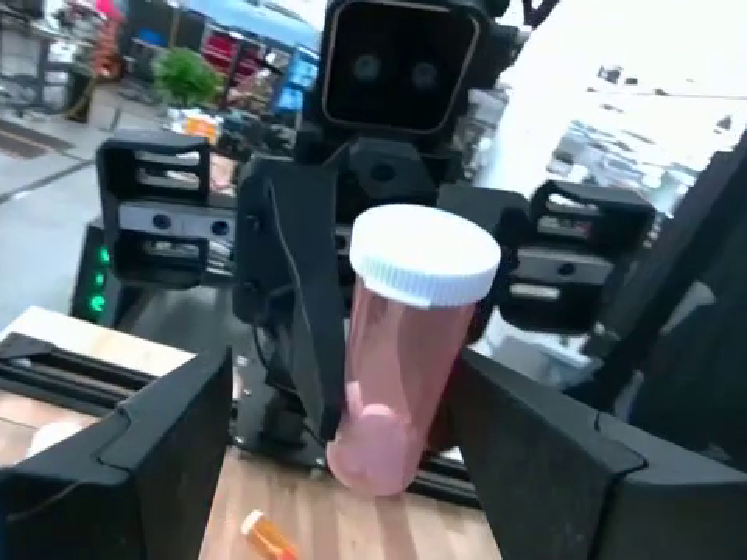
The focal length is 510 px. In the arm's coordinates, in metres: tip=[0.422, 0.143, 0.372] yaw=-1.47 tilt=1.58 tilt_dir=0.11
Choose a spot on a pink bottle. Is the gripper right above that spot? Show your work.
Pink bottle: pixel (422, 254)
Where the gripper would land: (350, 372)
Error right in the picture ≈ 0.002 m
Error up in the picture ≈ -0.012 m (measured parallel to the ground, though from here the point appears above the landing spot)
Picture right, in the arm's axes = (cos(yaw), sin(yaw)) = (cos(-1.47), sin(-1.47)) = (0.101, -0.995)
Picture up, in the arm's axes = (-sin(yaw), cos(yaw)) = (0.995, 0.101)
Move = error right × picture right + error up × picture up = 0.002 × (0.101, -0.995) + (-0.012) × (0.995, 0.101) = (-0.012, -0.003) m
New position = tip + move = (0.422, 0.143) + (-0.012, -0.003) = (0.410, 0.140) m
Distance to move = √((-0.012)² + (-0.003)²) = 0.012 m
Lined up (within 0.02 m)? 0.012 < 0.02, so yes
